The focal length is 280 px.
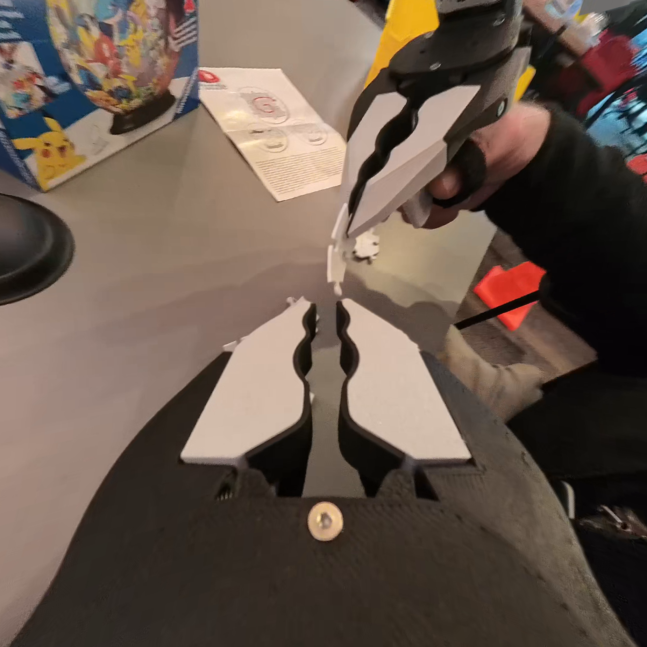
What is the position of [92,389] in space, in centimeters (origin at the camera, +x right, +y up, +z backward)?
(-14.7, -4.2, -18.2)

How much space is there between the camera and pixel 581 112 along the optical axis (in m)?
1.654

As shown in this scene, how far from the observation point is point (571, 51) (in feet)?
3.866

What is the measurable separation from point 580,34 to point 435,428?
191.0cm

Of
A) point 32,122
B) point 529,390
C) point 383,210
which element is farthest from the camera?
point 529,390

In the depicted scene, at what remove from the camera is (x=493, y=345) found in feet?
4.450

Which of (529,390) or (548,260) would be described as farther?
(529,390)

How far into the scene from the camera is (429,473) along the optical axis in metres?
0.060

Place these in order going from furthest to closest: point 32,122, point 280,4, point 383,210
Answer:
point 280,4 → point 32,122 → point 383,210

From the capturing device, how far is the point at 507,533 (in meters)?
0.050

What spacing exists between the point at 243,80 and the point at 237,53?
6.0cm

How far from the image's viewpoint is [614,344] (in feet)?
0.939

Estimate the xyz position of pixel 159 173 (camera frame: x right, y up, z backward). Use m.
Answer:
(-0.152, 0.139, -0.265)

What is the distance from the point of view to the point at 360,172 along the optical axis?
0.152m

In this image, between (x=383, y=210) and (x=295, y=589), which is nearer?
(x=295, y=589)

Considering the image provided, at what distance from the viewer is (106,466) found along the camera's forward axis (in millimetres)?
169

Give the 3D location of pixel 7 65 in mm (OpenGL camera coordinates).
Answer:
(-179, 146, -163)

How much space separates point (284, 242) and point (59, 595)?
0.270 meters

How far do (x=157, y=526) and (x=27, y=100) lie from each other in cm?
26.8

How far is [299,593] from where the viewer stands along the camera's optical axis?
0.135ft

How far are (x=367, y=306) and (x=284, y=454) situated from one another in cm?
23.1

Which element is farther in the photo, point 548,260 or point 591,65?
point 591,65

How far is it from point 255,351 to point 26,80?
0.235 m
